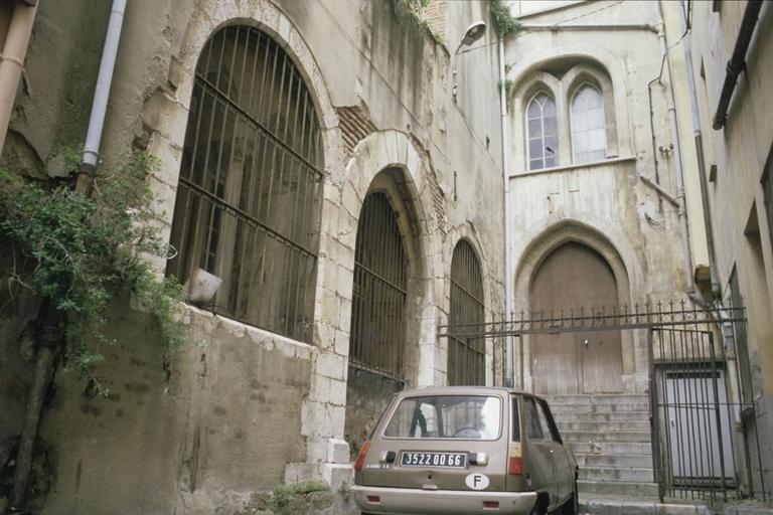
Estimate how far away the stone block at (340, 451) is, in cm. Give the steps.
Opposite edges: (338, 438), (338, 464)
Physical size ~ 26.8 cm
Size in pixels = 464 - 438 = 26 px
Focal length ~ 670 px
Distance from the camera = focal length * physical size / size in pixels = 670 * 26.8 / 26 = 690.6 cm
